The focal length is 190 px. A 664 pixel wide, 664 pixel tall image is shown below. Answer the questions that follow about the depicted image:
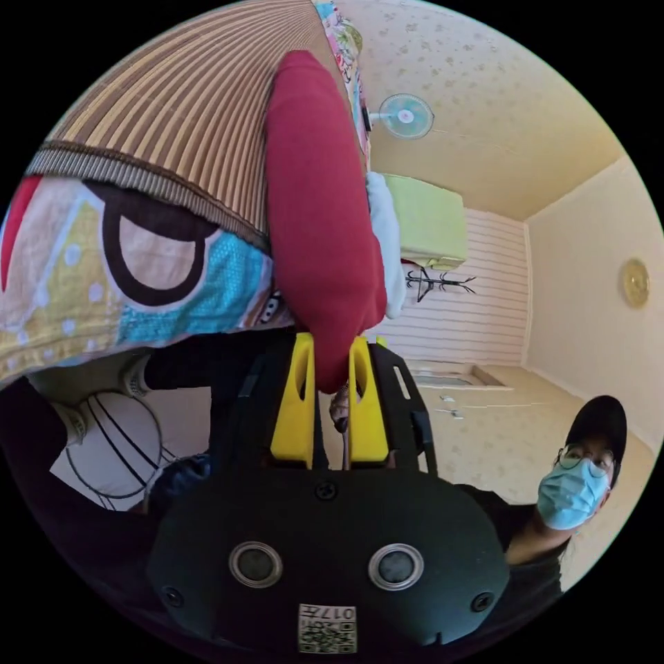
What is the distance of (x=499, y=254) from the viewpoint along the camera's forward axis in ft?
7.237

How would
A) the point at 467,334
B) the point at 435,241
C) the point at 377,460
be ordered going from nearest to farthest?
1. the point at 377,460
2. the point at 435,241
3. the point at 467,334

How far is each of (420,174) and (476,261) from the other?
1.495 metres

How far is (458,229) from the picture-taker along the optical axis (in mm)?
2004

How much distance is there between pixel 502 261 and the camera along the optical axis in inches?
87.03

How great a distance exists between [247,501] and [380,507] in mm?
38

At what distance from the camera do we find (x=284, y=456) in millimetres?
61

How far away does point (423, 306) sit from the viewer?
8.810ft

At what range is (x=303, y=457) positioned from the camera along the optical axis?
6.1 centimetres

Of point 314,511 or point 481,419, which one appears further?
point 481,419

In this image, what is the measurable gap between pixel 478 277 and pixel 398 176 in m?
1.849

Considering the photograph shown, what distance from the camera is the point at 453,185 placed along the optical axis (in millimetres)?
1786

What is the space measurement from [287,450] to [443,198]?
299.5 centimetres

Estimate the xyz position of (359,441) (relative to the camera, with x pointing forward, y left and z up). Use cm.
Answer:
(6.6, -0.9, -3.8)

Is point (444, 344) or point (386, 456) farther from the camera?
point (444, 344)

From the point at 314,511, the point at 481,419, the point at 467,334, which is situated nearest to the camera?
the point at 314,511

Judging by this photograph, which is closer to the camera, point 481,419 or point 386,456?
point 386,456

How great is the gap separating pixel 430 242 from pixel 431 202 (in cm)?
56.0

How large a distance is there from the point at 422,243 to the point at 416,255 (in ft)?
0.632

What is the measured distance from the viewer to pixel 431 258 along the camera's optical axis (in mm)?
2229

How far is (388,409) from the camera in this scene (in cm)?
7.7

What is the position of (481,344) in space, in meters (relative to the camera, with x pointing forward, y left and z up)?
(2.580, -2.330, -0.097)

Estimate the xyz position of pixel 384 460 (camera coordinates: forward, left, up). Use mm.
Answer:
(61, -18, -44)
